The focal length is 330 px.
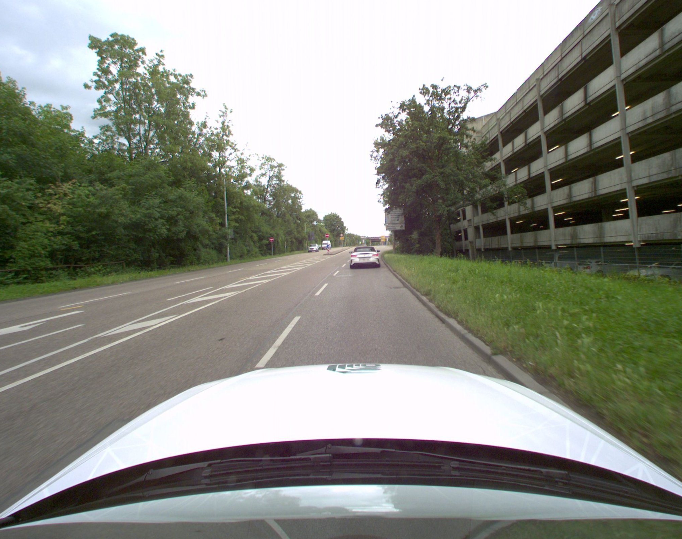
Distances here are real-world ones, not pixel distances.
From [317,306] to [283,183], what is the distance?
1957 inches

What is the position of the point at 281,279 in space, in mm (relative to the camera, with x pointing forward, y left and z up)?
(15086, 2675, -414)

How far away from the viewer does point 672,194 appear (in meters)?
20.7

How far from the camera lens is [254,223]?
43663 mm

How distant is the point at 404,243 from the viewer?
1456 inches

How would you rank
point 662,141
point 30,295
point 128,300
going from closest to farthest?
point 128,300 < point 30,295 < point 662,141

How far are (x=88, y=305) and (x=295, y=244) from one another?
56825 mm

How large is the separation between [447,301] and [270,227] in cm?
4783

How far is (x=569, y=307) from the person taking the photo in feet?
17.7

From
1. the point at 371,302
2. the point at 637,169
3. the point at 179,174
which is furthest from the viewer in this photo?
the point at 179,174

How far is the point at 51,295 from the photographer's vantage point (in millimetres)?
13456

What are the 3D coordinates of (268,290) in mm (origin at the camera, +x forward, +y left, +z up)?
(11661, 2525, -688)

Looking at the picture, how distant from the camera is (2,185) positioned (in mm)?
15887

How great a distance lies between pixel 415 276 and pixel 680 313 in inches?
256

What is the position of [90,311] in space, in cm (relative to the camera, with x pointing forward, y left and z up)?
(881, 651, -105)

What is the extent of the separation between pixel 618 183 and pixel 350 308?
19.1 meters

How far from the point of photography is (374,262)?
18.8 m

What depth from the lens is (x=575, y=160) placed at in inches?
830

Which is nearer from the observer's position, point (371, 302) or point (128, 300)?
point (371, 302)

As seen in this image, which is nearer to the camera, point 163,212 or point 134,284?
point 134,284

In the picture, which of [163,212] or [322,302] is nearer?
[322,302]

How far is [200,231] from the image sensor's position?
26515 mm

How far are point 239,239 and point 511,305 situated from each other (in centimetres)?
3599
